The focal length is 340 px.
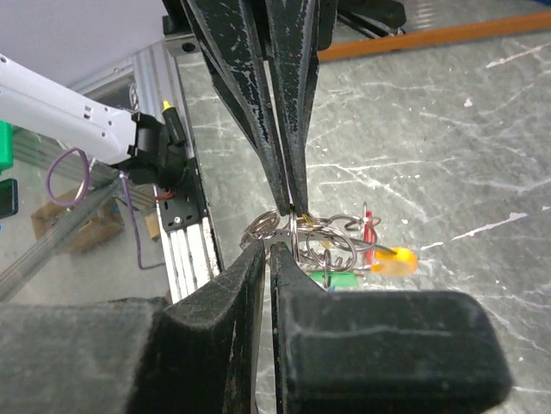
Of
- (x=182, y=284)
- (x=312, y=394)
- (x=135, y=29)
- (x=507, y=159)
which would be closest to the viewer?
(x=312, y=394)

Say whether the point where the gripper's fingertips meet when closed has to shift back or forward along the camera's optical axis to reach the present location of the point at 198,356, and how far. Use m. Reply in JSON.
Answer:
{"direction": "back", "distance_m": 0.106}

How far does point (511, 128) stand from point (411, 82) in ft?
0.52

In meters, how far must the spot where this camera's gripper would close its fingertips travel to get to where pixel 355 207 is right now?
0.38

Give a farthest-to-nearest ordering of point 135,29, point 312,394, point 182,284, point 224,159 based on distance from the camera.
point 135,29, point 224,159, point 182,284, point 312,394

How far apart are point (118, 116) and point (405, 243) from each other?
42.3cm

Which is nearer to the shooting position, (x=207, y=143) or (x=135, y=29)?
(x=207, y=143)

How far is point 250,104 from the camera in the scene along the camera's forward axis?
0.11m

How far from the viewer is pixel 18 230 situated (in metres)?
0.67

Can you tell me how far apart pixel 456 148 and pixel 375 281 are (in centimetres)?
22.7

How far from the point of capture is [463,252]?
456 millimetres

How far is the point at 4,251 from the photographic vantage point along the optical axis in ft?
2.20

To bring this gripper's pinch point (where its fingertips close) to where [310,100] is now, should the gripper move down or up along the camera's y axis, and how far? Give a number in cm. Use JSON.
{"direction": "up", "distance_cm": 5.5}

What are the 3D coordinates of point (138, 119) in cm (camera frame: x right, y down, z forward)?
(-19.6, -11.6, 45.8)

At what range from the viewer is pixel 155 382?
0.099ft

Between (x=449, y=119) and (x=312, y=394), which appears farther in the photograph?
(x=449, y=119)

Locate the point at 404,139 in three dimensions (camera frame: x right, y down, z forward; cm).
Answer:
(18.6, -9.9, 51.5)

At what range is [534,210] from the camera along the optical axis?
0.45 m

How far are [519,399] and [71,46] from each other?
2.976 feet

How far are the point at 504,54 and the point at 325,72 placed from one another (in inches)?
10.69

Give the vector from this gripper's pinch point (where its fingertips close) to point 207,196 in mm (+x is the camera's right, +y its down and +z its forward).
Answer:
(-125, -31, 428)

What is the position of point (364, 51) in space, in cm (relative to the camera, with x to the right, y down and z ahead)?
(13.5, -24.9, 54.8)

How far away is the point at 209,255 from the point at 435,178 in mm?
364

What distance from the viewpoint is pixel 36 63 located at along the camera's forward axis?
0.66m

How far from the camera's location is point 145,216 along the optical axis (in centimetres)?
62.6

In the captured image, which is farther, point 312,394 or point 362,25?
point 362,25

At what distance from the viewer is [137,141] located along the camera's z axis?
0.46 metres
